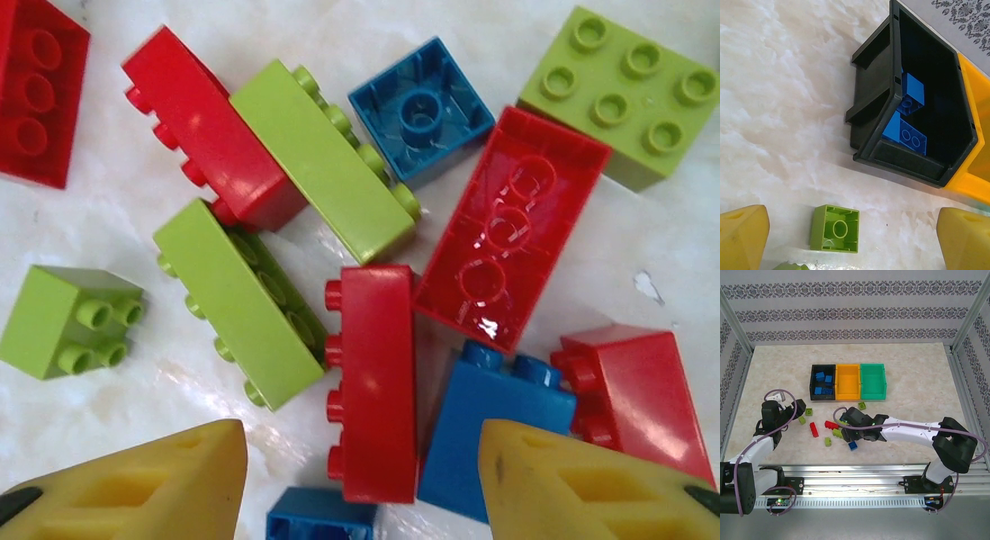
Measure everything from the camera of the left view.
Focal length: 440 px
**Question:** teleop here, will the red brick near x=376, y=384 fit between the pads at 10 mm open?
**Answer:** No.

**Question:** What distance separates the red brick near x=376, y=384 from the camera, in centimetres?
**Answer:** Roughly 11.9 cm from the viewpoint.

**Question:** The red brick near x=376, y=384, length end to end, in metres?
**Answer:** I'd put the red brick near x=376, y=384 at 0.064 m.

